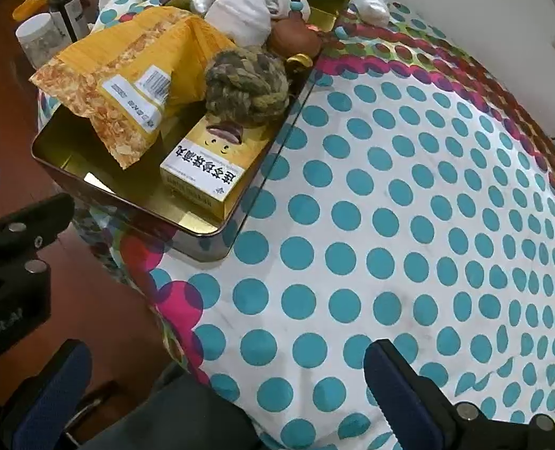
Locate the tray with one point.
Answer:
(209, 233)

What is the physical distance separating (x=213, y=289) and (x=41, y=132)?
0.553 feet

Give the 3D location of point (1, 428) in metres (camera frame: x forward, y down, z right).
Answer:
(0.045, 0.049, -0.065)

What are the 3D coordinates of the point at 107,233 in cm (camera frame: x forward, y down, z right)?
(22.1, 0.5, -12.7)

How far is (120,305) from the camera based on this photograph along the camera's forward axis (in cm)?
73.9

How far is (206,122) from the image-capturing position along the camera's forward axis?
21.9cm

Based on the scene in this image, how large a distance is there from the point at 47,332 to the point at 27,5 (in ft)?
5.874

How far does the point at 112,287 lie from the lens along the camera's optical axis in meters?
0.751

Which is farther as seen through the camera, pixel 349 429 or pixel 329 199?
pixel 329 199

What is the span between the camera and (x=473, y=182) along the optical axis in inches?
11.34

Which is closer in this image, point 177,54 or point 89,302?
point 177,54

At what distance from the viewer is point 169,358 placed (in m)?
0.715

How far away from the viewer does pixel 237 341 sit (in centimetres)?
20.5

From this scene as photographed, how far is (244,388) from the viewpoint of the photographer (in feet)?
0.641

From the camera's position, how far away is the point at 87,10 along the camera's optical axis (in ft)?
1.474

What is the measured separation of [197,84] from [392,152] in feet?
0.583

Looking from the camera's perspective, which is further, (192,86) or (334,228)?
(334,228)

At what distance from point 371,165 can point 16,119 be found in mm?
1293
